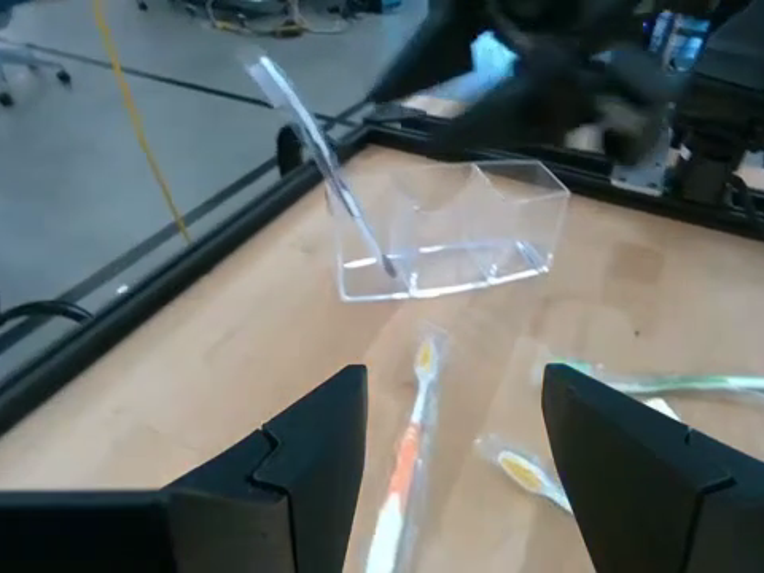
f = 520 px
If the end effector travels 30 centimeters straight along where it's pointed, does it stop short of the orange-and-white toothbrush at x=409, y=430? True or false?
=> False
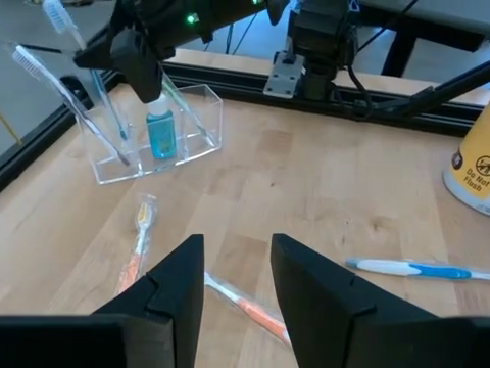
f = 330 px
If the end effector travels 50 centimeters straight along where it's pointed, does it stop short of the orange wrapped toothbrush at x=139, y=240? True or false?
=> False
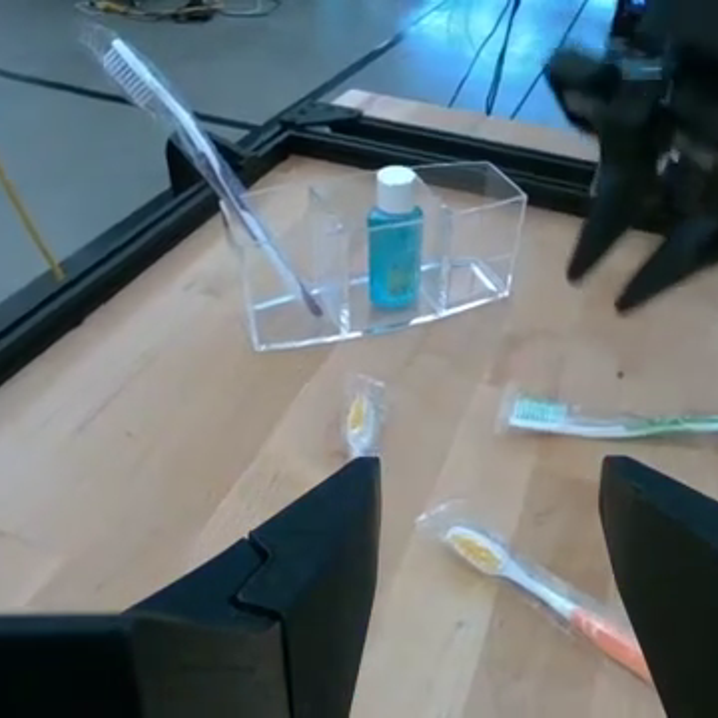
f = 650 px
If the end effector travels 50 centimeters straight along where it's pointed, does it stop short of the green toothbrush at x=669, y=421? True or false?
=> False
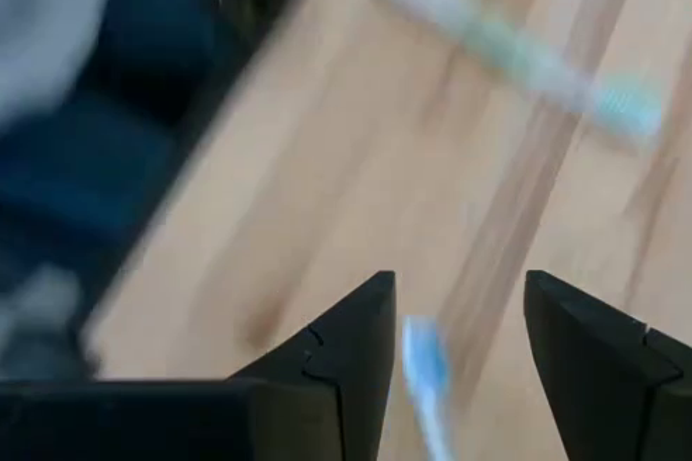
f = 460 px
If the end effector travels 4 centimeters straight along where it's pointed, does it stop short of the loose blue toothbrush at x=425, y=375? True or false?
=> True
